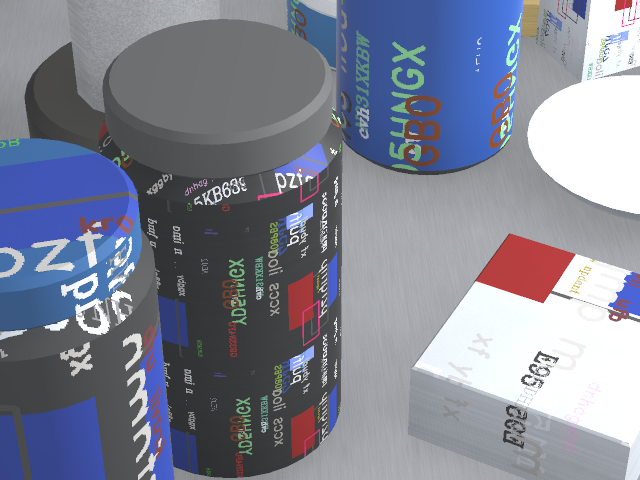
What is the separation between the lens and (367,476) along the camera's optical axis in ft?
1.615

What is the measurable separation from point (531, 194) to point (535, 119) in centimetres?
3.2

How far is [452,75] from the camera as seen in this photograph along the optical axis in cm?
58.9

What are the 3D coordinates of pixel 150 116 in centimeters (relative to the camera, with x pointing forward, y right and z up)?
(41.6, -4.6, 3.3)

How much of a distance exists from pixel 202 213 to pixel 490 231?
199mm

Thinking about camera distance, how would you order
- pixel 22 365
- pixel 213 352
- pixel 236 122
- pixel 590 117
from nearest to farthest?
1. pixel 22 365
2. pixel 236 122
3. pixel 213 352
4. pixel 590 117

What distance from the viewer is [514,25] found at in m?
0.596

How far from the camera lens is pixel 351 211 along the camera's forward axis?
603 mm

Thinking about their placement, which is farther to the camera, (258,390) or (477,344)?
(477,344)

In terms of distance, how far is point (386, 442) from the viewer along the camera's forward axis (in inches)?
19.85

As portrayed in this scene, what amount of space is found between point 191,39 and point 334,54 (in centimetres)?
23.1

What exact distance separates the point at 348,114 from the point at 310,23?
70 millimetres

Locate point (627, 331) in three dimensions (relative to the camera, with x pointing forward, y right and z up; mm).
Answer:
(500, 100, -30)

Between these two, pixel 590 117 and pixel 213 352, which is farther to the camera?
pixel 590 117

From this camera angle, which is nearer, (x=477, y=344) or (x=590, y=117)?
(x=477, y=344)

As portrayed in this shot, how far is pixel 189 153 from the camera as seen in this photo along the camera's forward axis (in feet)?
1.349

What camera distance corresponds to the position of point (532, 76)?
2.235 ft

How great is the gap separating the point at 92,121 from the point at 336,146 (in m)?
0.180

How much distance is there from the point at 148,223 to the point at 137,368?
0.071m

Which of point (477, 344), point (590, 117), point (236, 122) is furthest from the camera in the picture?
point (590, 117)

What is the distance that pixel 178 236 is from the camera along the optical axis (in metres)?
0.426

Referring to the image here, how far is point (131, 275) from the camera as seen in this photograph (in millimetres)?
361

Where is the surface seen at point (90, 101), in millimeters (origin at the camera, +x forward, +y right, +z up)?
(598, -89, 54)
